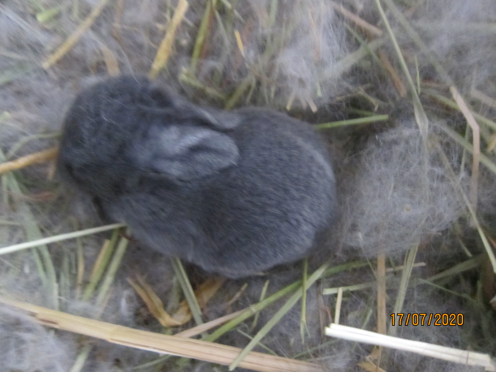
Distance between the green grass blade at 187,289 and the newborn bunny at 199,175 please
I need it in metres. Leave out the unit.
0.052

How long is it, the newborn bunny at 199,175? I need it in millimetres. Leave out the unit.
96

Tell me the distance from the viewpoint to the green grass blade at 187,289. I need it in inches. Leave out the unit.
8.8

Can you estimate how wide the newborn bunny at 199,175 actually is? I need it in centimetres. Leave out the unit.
5.2

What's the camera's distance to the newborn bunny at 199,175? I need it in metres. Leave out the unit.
0.195

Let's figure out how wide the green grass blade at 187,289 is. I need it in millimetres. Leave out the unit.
4

